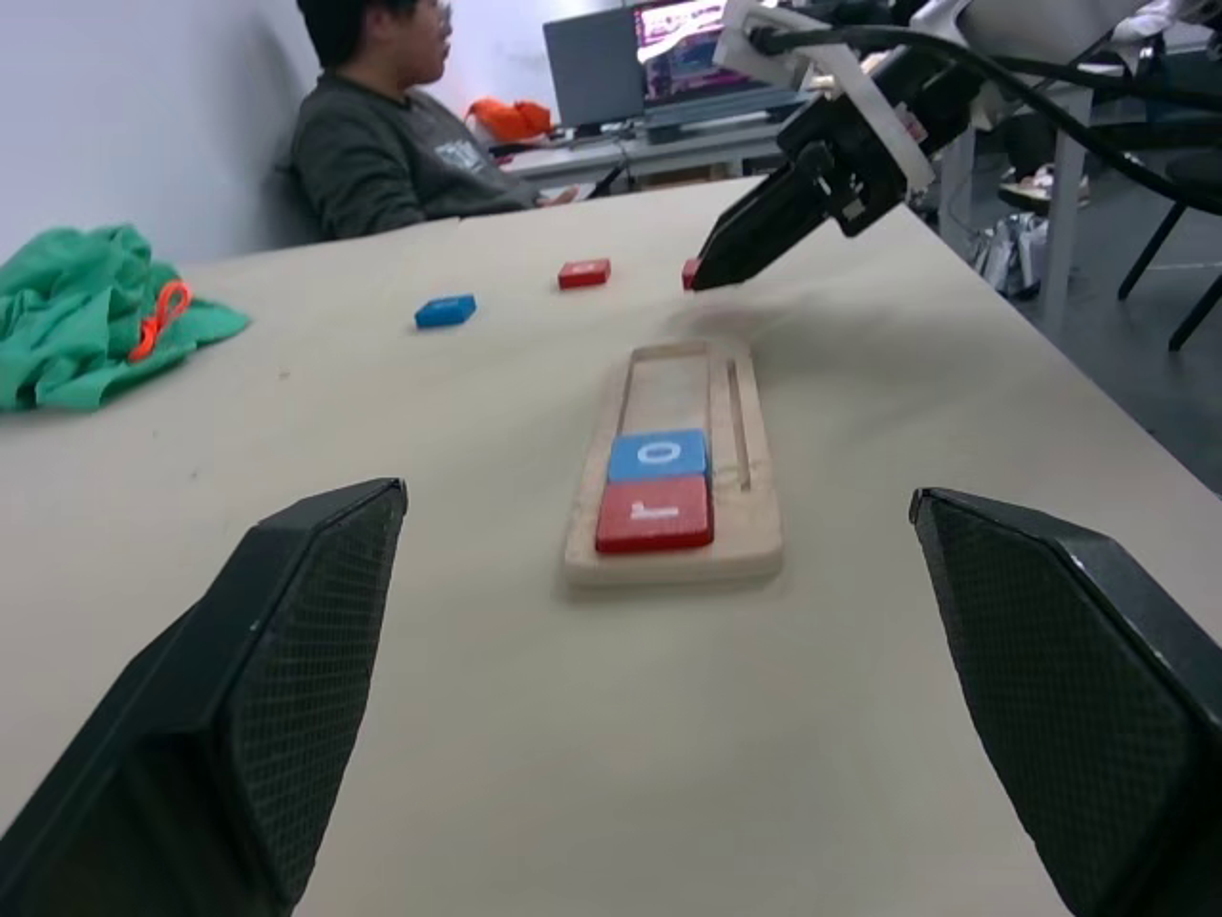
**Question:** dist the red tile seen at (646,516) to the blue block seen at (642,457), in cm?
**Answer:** 3.2 centimetres or so.

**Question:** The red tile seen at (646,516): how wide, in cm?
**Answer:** Around 3.0 centimetres across.

